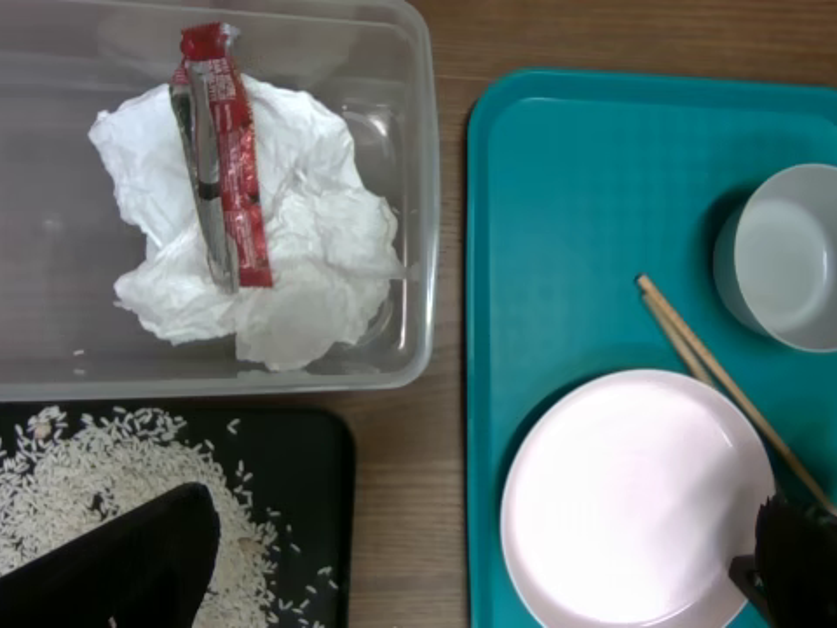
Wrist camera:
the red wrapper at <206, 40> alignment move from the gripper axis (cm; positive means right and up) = -12.7, 7.2
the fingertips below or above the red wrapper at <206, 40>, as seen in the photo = below
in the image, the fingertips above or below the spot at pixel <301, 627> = above
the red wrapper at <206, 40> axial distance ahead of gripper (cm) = 21.0
